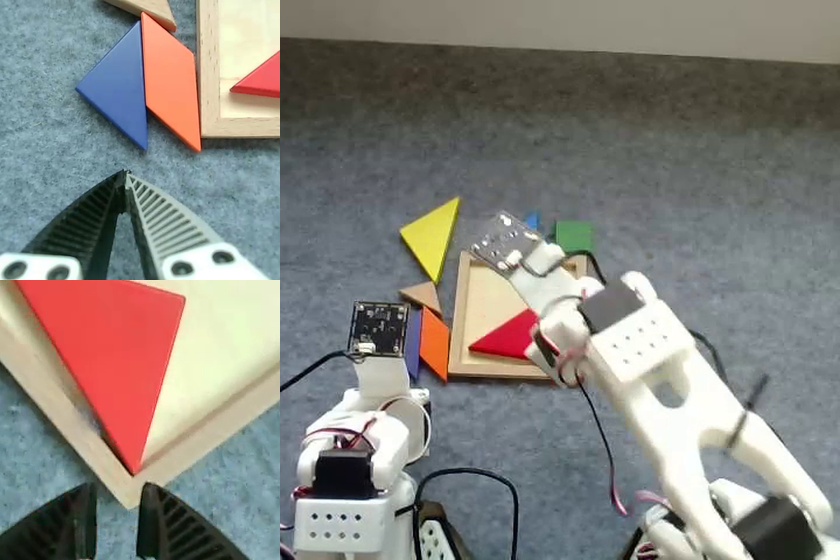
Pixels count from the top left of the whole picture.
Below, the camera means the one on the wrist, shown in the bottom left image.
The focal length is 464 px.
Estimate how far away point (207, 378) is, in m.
0.17
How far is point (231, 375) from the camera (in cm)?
17.2
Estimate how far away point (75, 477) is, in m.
0.18
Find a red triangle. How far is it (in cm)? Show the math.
Location: (105, 343)
Opposite edges: (62, 360), (175, 293)
Size in the image = √((175 − 62)² + (360 − 293)²) = 131 px
Actual size ≈ 4.5 cm
Distance from the camera = focal length × actual size / size in the image = 464 × 4.5 / 131 = 15.9 cm
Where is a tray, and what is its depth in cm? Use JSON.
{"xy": [258, 393], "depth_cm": 16.8}
